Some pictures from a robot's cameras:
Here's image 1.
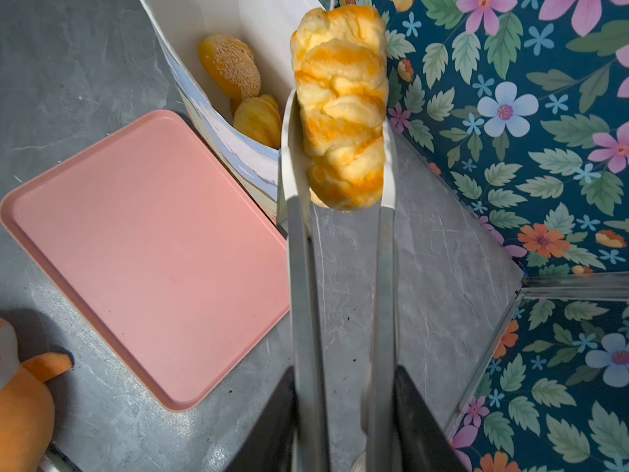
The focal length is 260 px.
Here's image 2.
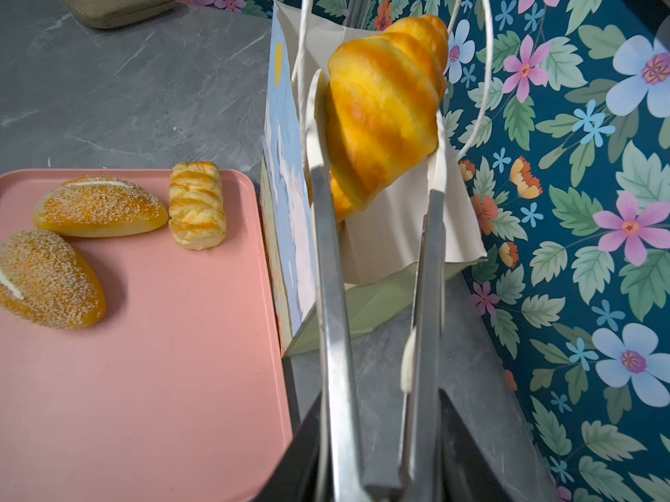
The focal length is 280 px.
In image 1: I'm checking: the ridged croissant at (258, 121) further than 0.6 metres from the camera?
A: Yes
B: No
B: No
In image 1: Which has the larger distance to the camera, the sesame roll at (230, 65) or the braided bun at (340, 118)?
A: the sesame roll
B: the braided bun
A: the sesame roll
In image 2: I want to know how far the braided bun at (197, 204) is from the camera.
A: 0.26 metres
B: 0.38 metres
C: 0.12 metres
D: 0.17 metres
B: 0.38 metres
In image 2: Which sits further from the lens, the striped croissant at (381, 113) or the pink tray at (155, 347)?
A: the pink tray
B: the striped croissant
A: the pink tray
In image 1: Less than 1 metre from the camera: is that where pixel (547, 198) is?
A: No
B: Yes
B: Yes
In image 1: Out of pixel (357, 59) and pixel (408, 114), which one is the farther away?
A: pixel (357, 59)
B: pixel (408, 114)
B: pixel (408, 114)
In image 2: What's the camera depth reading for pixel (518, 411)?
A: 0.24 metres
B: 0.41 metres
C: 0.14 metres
B: 0.41 metres
